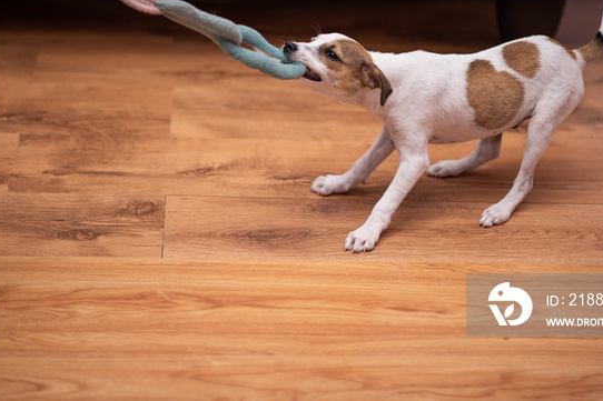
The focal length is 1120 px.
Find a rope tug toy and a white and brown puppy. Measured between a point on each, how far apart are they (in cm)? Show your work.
Rope tug toy: at (169, 8), depth: about 123.1 cm
White and brown puppy: at (446, 110), depth: about 130.2 cm
Gap across the image: about 33.2 cm
Depth gap = 130.2 - 123.1 = 7.1 cm
Distance = sqrt(gap across the image^2 + depth gap^2) = sqrt(33.2^2 + 7.1^2) = 34.0 cm
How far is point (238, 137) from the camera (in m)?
1.515
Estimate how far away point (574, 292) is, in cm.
124.7
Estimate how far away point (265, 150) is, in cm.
148.7
